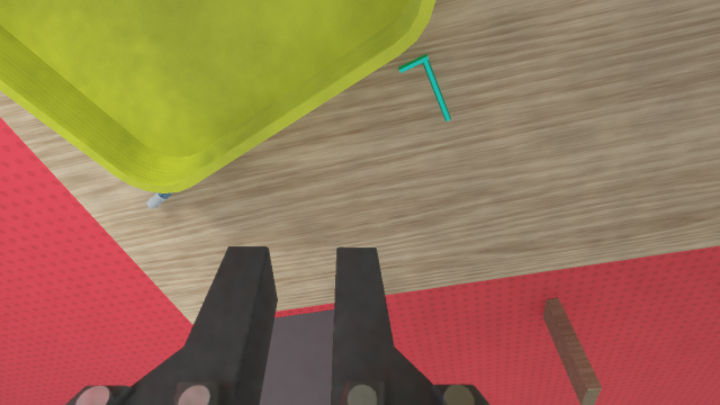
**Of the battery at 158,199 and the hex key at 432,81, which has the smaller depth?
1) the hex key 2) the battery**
1

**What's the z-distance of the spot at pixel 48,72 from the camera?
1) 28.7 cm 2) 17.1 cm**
1

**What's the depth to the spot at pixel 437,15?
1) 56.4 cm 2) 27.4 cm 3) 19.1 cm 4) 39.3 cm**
2

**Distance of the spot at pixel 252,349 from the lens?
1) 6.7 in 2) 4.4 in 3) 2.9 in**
3

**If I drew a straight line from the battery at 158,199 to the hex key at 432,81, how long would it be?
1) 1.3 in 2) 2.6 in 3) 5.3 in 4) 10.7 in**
4

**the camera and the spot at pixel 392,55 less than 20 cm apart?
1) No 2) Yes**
1

